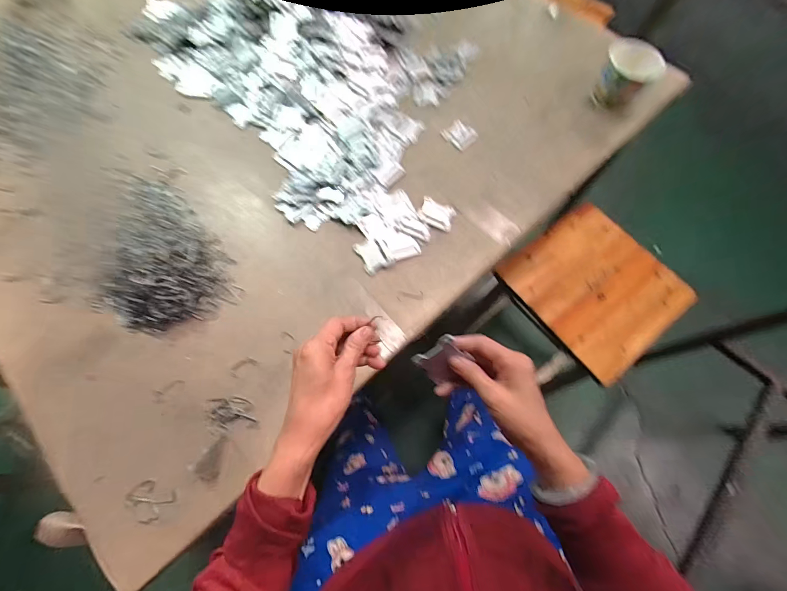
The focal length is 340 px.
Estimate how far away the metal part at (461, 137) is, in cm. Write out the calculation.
Edge pixels: (444, 128), (468, 147)
Real span ≈ 5.4 cm
Span in pixels = √((468 − 444)² + (147 − 128)²) = 31 px
Distance from the camera = focal length × real span ÷ span in pixels = 340 × 5.4 ÷ 31 = 59.2 cm
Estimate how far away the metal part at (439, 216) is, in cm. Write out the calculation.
Edge pixels: (417, 210), (451, 225)
Real span ≈ 5.9 cm
Span in pixels = √((451 − 417)² + (225 − 210)²) = 37 px
Distance from the camera = focal length × real span ÷ span in pixels = 340 × 5.9 ÷ 37 = 54.2 cm
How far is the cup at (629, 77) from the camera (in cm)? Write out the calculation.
Edge pixels: (637, 38), (611, 108)
Real span ≈ 13.4 cm
Span in pixels = √((637 − 611)² + (108 − 38)²) = 75 px
Distance from the camera = focal length × real span ÷ span in pixels = 340 × 13.4 ÷ 75 = 60.7 cm
